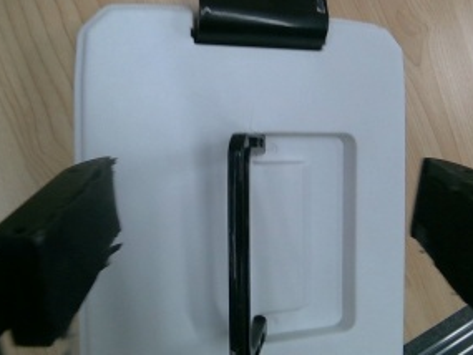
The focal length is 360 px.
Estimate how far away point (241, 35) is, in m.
0.175
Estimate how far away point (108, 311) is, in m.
0.169
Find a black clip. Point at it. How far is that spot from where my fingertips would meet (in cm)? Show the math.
Where the fingertips would meet: pixel (263, 176), depth ≈ 11.2 cm
Black clip: pixel (261, 9), depth ≈ 17.2 cm
Ahead = object depth - fingertip depth = 17.2 - 11.2 = 6.0 cm
Right of the fingertips ≈ 0.4 cm
Down from the fingertips ≈ -7.7 cm
Distance = sqrt(ahead^2 + right^2 + down^2) = sqrt(6.0^2 + 0.4^2 + (-7.7)^2) = 9.8 cm
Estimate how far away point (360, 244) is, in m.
0.199
